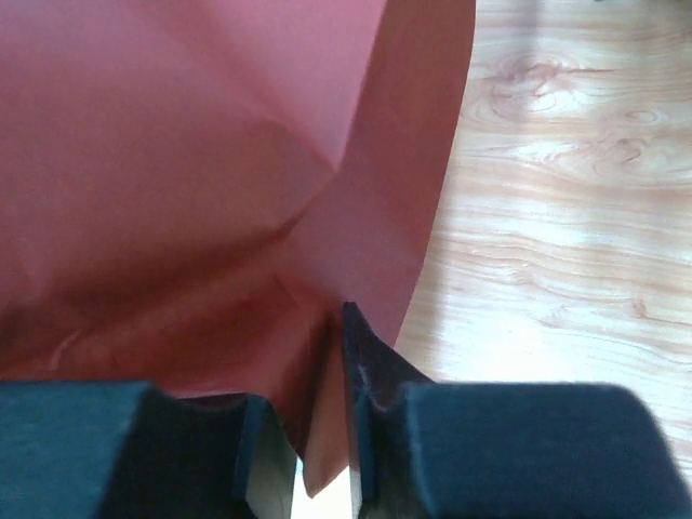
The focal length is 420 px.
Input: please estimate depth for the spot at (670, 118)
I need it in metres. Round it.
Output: 0.20 metres
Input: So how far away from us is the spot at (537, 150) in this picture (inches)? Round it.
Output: 8 inches
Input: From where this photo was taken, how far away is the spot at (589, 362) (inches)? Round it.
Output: 8 inches
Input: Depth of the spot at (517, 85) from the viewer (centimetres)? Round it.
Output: 22 centimetres
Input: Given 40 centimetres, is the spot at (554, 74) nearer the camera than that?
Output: yes
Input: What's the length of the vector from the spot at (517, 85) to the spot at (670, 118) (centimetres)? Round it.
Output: 7 centimetres
